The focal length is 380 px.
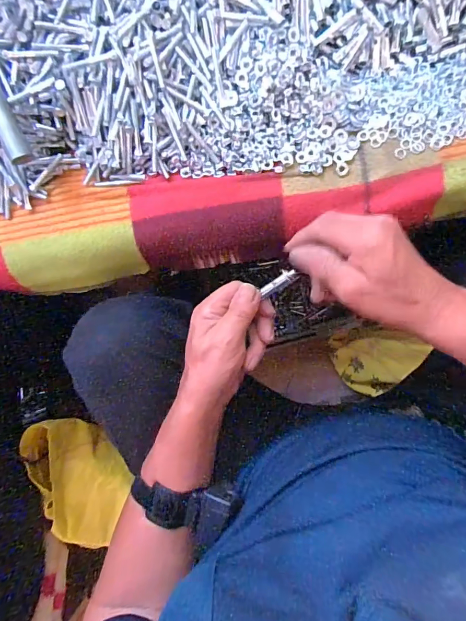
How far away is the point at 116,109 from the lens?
0.418 m

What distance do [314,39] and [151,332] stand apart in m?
0.410

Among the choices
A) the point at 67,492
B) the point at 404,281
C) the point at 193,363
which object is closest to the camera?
the point at 404,281

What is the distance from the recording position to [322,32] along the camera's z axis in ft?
1.344

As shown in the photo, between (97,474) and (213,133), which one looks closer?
(213,133)

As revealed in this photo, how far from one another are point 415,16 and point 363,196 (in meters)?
0.191

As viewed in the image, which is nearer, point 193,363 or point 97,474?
point 193,363

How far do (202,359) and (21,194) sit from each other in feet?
1.050

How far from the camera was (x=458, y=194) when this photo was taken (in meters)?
0.412

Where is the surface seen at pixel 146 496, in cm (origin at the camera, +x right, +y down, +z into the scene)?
(-8.7, 18.5, 37.5)

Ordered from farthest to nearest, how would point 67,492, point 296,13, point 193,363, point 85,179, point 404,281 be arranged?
point 67,492 > point 85,179 > point 296,13 > point 193,363 > point 404,281

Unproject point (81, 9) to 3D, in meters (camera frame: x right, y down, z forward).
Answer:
(-0.171, -0.339, 0.424)

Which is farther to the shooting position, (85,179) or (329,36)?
(85,179)

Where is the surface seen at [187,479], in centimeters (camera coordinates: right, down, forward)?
(-4.4, 16.4, 36.4)

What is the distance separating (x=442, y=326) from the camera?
0.297 metres

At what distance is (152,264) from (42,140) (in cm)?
19.6

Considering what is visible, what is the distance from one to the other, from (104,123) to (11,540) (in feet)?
1.941

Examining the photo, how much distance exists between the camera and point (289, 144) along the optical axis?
427 mm

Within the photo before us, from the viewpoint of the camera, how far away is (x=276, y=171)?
431 millimetres

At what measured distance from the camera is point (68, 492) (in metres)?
0.580

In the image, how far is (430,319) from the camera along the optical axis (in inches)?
11.74

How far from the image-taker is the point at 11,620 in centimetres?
55.7

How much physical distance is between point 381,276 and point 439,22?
1.008 feet
